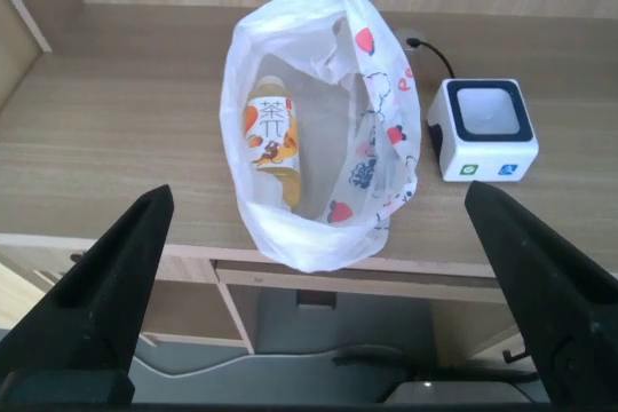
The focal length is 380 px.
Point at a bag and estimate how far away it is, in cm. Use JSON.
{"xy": [322, 44], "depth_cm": 49.9}
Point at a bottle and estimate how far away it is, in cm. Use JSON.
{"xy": [271, 124], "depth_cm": 42.4}
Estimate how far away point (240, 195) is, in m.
0.34
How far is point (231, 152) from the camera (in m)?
0.37
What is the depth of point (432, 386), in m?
0.95
